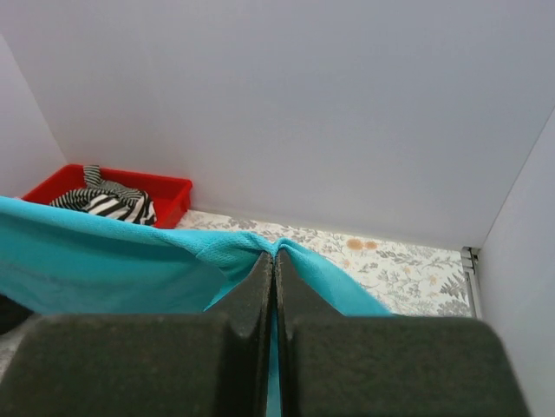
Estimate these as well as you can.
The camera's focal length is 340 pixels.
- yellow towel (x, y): Not in frame.
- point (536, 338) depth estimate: 53.9 cm.
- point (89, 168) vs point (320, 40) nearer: Point (320, 40).
